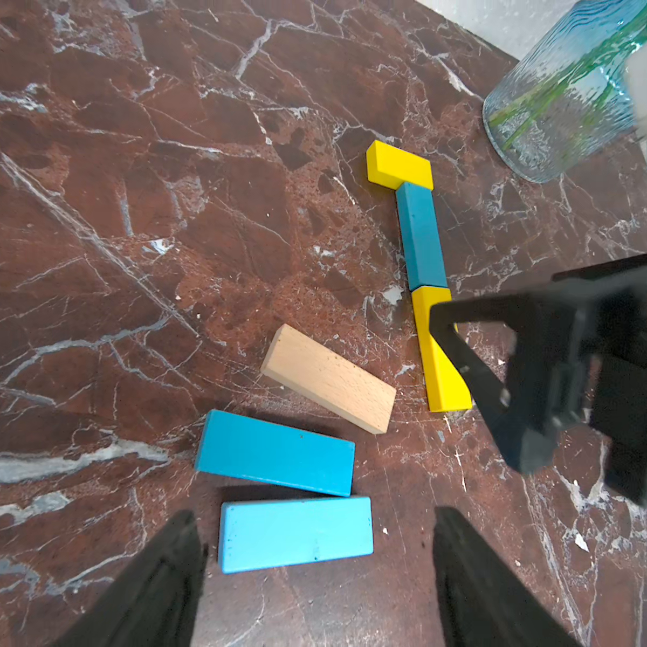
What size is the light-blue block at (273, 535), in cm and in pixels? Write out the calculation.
Physical size ≈ 8.7 cm
Edge pixels: (220, 538), (372, 531)
Apparent size = √((372 - 220)² + (538 - 531)²) = 152 px
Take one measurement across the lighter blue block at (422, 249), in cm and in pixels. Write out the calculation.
Physical size ≈ 8.8 cm
Edge pixels: (414, 184), (428, 286)
Apparent size = √((428 - 414)² + (286 - 184)²) = 103 px
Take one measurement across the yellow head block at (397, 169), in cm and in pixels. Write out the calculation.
Physical size ≈ 6.4 cm
Edge pixels: (367, 158), (432, 182)
Apparent size = √((432 - 367)² + (182 - 158)²) = 69 px
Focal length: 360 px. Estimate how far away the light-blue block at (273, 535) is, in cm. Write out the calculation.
Distance from the camera = focal length × physical size / apparent size = 360 × 8.7 / 152 = 20.6 cm
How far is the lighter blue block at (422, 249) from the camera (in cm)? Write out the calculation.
Distance from the camera = focal length × physical size / apparent size = 360 × 8.8 / 103 = 30.8 cm
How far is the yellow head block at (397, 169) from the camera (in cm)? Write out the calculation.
Distance from the camera = focal length × physical size / apparent size = 360 × 6.4 / 69 = 33.4 cm
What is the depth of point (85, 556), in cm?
16.7
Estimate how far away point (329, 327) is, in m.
0.258
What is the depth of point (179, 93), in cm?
26.0
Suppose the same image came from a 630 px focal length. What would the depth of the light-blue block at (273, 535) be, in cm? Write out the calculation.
Distance from the camera = focal length × physical size / apparent size = 630 × 8.7 / 152 = 36.1 cm
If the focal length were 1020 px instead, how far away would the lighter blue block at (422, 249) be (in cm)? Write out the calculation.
Distance from the camera = focal length × physical size / apparent size = 1020 × 8.8 / 103 = 87.1 cm
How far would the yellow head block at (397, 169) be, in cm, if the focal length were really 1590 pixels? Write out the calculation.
Distance from the camera = focal length × physical size / apparent size = 1590 × 6.4 / 69 = 147.5 cm
